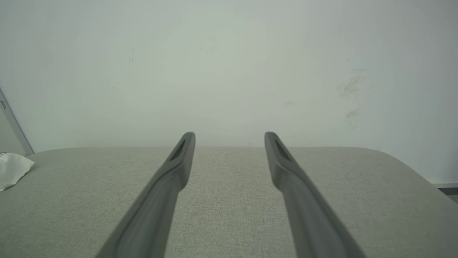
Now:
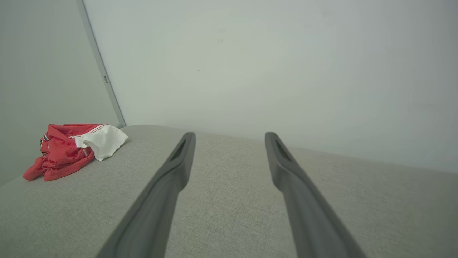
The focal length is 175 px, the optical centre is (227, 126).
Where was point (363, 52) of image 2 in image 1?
[245, 68]
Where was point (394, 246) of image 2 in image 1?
[251, 199]
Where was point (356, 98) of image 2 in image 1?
[248, 102]
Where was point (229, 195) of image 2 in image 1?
[137, 193]
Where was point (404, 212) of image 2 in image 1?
[264, 176]
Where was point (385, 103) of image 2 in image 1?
[267, 104]
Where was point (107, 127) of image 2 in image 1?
[7, 155]
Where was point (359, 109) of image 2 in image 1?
[252, 111]
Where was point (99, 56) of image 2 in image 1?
out of view
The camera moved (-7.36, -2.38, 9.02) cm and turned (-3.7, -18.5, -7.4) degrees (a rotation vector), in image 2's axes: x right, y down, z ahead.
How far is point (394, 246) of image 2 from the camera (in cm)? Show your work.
Same point in image 1: (251, 199)
Lens distortion: too large to triangulate
Depth by eye ≈ 18.6 cm
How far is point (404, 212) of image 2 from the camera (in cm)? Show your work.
Same point in image 1: (264, 176)
Lens distortion: too large to triangulate
Depth by eye ≈ 22.3 cm
